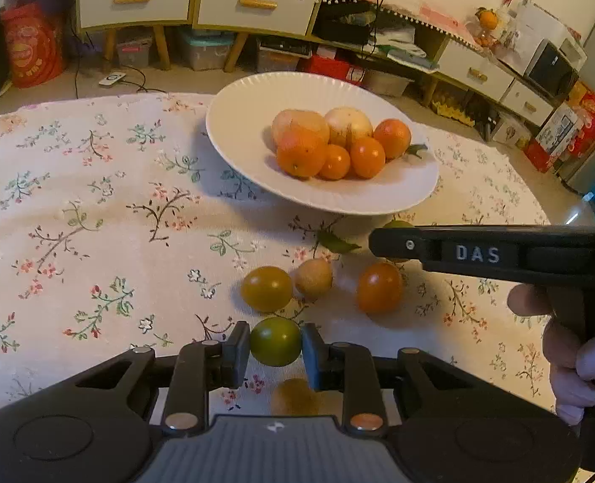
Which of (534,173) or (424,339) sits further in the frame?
(534,173)

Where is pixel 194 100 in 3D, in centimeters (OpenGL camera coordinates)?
(-10.6, 15.2, -29.9)

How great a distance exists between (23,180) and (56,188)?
44 mm

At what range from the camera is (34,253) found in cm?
16.1

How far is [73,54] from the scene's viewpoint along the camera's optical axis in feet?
2.566

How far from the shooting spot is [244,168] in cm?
20.8

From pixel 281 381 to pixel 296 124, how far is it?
192mm

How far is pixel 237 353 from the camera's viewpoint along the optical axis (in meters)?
0.104

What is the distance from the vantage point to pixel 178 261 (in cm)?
19.7

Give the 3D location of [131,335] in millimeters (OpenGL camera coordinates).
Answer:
(-97, -55, -160)

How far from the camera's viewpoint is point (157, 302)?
17.7 centimetres

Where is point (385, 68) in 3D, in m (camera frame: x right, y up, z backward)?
(0.349, 0.670, -1.048)

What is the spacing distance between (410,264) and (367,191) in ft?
0.226

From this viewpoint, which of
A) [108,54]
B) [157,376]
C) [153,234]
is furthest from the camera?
[108,54]

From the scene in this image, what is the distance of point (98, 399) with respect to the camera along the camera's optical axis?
0.056 m

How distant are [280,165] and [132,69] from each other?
1011 millimetres

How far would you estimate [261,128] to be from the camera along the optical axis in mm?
277

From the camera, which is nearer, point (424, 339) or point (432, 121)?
point (424, 339)

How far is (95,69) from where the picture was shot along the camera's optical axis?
2.719 ft

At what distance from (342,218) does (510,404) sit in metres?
0.209

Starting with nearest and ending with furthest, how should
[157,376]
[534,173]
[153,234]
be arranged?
[157,376] < [153,234] < [534,173]

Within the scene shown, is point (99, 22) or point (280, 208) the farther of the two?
point (99, 22)
